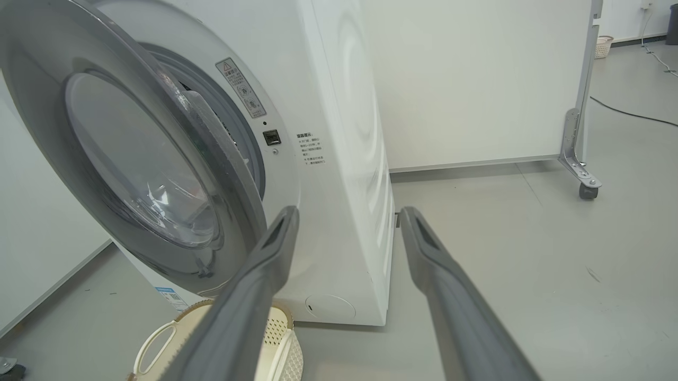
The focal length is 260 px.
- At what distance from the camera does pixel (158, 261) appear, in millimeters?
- It's roughly 510 millimeters from the lens.
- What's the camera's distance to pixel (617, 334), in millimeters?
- Maybe 462 millimeters.
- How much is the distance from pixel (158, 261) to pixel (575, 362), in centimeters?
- About 80.4 centimeters, straight-line.
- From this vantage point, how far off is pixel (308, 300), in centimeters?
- 56.3 centimeters, roughly.
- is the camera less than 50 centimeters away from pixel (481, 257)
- no
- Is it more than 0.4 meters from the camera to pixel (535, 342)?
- yes
